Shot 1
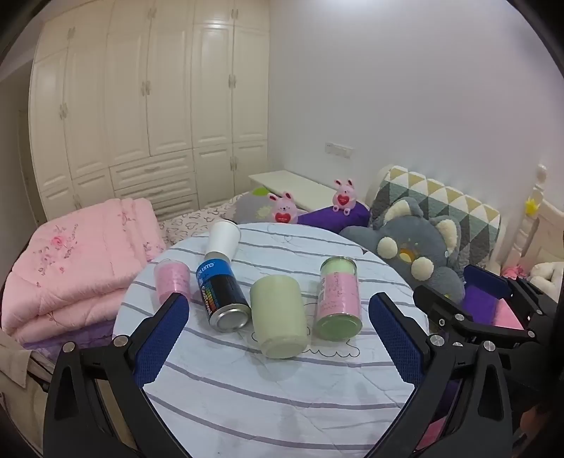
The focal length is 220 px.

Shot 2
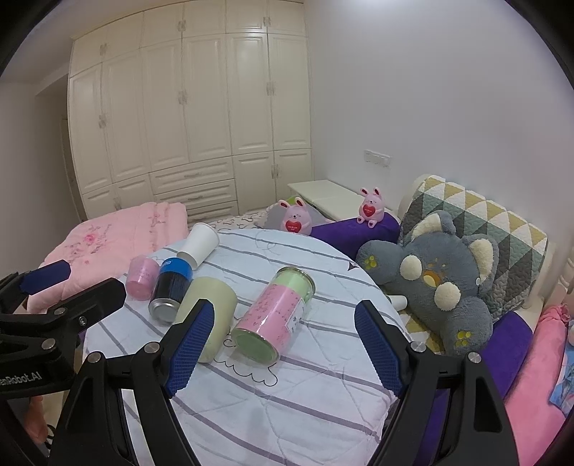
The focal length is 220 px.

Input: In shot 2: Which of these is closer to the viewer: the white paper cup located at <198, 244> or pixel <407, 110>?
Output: the white paper cup located at <198, 244>
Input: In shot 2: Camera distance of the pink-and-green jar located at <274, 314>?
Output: about 25 cm
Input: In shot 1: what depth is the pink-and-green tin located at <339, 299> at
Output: about 28 cm
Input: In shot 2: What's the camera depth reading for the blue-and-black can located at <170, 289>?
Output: about 30 cm
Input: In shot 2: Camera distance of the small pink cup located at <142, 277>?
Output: about 34 cm
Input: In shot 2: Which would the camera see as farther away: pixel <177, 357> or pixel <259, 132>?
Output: pixel <259, 132>
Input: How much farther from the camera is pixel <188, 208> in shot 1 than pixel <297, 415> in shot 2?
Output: 177 cm
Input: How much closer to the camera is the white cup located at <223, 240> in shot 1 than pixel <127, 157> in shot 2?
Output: 107 cm
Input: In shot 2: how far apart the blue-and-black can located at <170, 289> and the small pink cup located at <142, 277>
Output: about 9 cm
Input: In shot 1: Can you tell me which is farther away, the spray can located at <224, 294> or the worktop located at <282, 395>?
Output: the spray can
